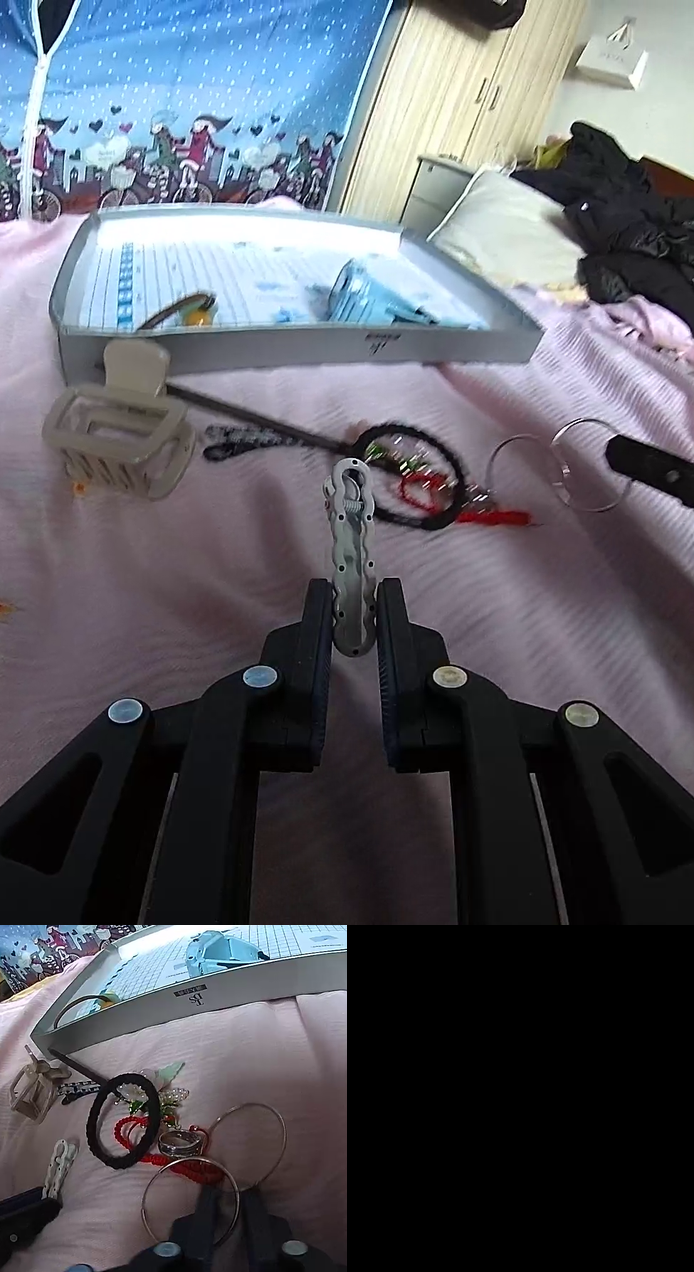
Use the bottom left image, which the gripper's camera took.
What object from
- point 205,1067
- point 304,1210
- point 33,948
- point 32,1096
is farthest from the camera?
point 33,948

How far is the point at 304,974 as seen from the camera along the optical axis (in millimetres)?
163

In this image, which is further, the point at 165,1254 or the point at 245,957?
the point at 245,957

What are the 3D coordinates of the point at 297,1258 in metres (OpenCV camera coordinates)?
(0.029, 0.039, 0.058)

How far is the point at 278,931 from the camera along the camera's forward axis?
26.8cm

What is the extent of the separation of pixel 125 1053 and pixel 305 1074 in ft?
0.448

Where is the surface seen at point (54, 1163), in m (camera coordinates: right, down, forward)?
(-0.074, 0.038, 0.162)

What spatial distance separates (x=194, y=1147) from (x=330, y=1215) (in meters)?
0.068

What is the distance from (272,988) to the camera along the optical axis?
17.9 cm

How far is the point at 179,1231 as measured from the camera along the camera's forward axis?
0.080m

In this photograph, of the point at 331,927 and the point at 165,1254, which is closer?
the point at 165,1254

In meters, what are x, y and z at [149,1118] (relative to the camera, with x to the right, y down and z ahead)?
(-0.012, 0.010, 0.143)

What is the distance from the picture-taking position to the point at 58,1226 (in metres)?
0.131

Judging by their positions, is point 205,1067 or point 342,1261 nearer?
point 342,1261

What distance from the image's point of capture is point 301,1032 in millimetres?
154

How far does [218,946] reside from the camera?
211mm

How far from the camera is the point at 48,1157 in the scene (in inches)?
6.96

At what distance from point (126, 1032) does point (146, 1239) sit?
0.174 metres

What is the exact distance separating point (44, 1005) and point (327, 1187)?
44.0cm

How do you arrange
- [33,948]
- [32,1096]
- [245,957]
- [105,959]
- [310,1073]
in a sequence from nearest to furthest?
[310,1073] < [245,957] < [32,1096] < [105,959] < [33,948]

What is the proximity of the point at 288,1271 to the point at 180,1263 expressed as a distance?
0.028 m

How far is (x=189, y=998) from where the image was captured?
20.0 cm

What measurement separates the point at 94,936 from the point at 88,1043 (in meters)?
0.957
